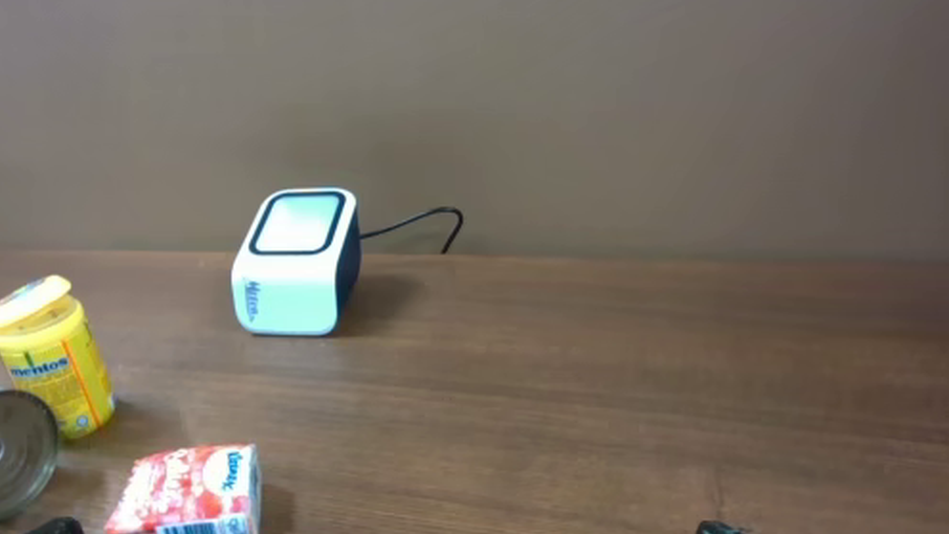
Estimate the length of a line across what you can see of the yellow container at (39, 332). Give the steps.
True span ≈ 10.3 cm
Edges: (19, 289), (90, 431)
Apparent span = sqrt((90 - 19)^2 + (431 - 289)^2) = 159 px
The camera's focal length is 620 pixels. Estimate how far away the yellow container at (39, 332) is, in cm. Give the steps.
Depth = focal length * true span / apparent span = 620 * 10.3 / 159 = 40.2 cm
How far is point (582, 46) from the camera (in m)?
0.524
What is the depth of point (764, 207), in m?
0.551
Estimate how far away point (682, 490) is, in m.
0.329
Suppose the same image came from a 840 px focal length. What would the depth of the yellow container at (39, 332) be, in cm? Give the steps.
Depth = focal length * true span / apparent span = 840 * 10.3 / 159 = 54.4 cm
